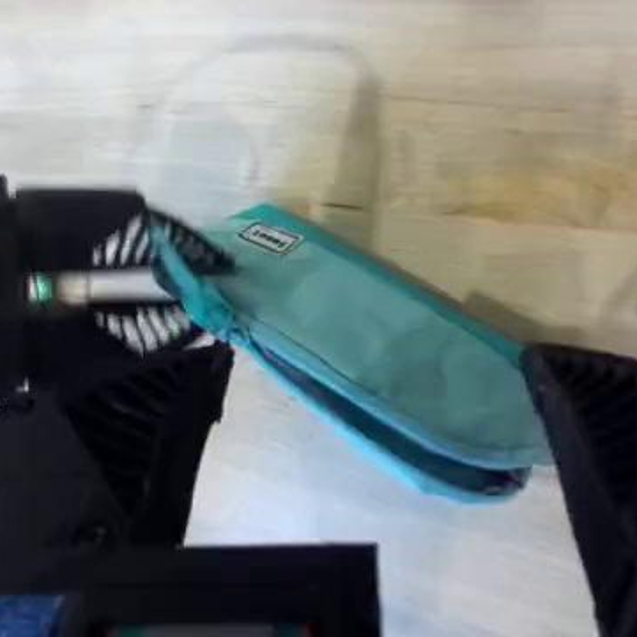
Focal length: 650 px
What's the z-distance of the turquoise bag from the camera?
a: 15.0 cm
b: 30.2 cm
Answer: b: 30.2 cm
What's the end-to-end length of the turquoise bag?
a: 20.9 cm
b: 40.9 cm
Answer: a: 20.9 cm
